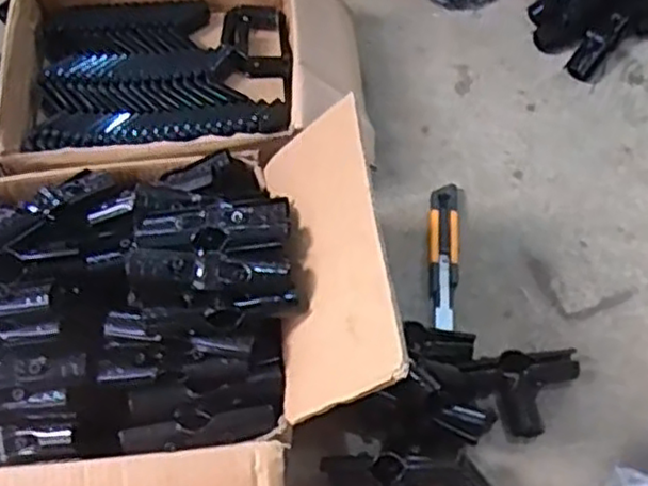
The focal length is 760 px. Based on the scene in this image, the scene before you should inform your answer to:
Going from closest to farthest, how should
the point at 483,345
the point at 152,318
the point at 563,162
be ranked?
the point at 152,318 < the point at 483,345 < the point at 563,162

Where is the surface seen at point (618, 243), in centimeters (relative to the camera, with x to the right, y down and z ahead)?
(32.9, 0.1, 87.2)

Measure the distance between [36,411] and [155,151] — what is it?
28.4 cm

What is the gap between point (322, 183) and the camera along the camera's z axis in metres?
0.668

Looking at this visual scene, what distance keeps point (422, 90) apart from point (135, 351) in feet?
1.731

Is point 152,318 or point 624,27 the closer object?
point 152,318

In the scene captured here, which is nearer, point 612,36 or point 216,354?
point 216,354

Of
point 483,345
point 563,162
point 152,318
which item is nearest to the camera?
point 152,318

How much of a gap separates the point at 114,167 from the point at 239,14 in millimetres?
297

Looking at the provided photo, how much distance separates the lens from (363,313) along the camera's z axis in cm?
60.0

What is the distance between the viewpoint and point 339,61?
0.917 m

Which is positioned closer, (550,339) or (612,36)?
(550,339)

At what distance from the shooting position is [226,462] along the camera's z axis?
2.071 feet

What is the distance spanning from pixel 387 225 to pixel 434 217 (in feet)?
0.176

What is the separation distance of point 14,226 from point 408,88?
1.710ft

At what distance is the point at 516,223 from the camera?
2.906 ft

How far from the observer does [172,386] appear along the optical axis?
64.5cm

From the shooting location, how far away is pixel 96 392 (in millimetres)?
642

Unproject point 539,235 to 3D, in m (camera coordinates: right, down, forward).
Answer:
(0.244, -0.009, 0.879)

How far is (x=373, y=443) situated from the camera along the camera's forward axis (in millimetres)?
770

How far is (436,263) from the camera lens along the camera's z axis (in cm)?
85.1

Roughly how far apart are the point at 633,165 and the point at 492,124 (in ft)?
0.556

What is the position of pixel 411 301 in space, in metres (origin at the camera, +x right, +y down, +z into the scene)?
(0.096, 0.064, 0.842)
